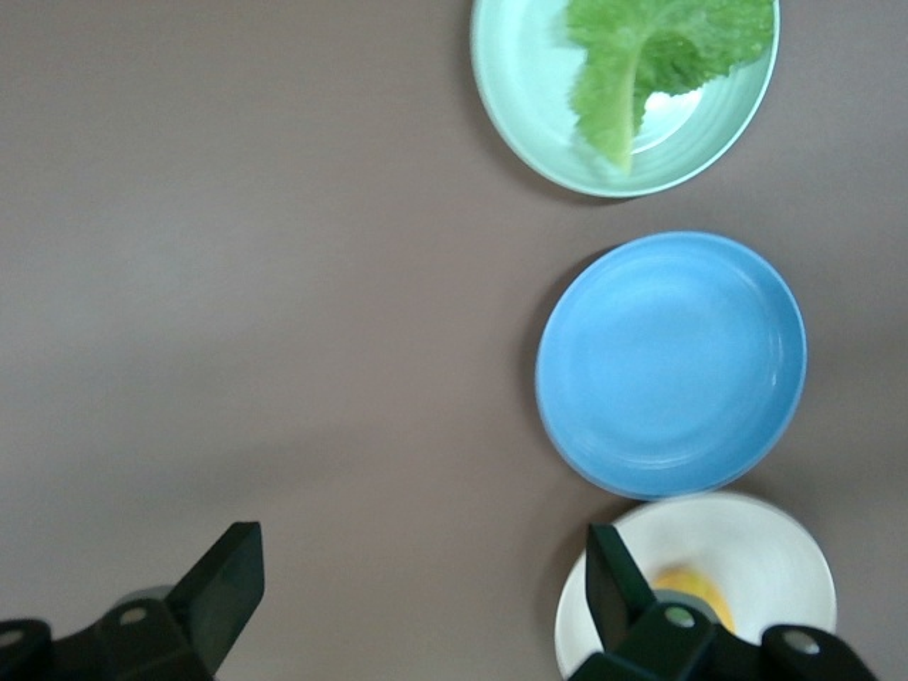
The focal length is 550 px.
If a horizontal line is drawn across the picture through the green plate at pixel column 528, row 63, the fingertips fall below it.
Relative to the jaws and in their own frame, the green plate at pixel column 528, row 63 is 6 centimeters right, 23 centimeters up and 22 centimeters forward.
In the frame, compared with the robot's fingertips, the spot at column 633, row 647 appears lower.
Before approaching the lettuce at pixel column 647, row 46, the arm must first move 14 centimeters right and 24 centimeters up.
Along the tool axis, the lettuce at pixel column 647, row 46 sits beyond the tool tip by 22 centimeters.
